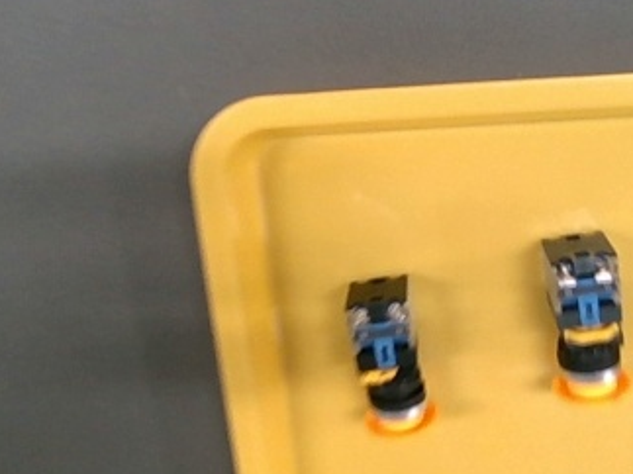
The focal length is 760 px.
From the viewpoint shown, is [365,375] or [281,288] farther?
[281,288]

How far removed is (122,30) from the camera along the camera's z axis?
36.1 centimetres

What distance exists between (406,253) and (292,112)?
94mm

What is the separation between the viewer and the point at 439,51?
0.347 metres

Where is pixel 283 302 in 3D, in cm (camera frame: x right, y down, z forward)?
(-1.7, 3.4, 39.5)

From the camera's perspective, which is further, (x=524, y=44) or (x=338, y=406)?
(x=338, y=406)

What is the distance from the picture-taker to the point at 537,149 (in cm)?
35.6

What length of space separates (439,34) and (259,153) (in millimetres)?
101

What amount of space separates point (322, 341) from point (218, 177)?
0.357 feet

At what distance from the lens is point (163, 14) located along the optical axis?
0.356 meters

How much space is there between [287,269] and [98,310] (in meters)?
0.107

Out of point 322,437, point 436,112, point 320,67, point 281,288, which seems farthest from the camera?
point 322,437

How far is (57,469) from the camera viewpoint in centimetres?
44.8

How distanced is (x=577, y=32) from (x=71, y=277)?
0.917 ft

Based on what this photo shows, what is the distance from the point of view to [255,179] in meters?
0.373

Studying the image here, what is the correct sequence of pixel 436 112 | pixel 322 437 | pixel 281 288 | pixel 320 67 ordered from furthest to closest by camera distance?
pixel 322 437 > pixel 281 288 > pixel 320 67 > pixel 436 112

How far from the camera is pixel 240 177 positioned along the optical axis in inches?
14.20

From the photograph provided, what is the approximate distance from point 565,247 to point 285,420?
0.175 m

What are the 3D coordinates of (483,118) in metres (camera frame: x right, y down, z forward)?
(0.077, -0.055, 0.351)

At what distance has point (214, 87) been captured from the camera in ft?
1.195

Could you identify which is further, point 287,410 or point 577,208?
point 287,410

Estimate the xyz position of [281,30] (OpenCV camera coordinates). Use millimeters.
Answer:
(-16, -95, 352)

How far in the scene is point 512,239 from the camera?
0.371 meters
